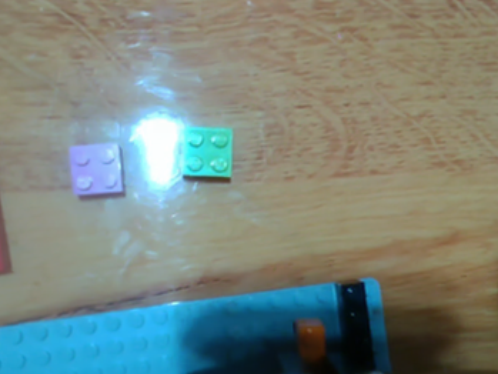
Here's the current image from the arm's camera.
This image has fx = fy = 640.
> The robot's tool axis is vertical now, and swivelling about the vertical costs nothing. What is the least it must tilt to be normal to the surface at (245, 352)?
3°.
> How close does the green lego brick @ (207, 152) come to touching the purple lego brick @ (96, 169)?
20 mm.
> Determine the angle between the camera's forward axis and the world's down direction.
8°.
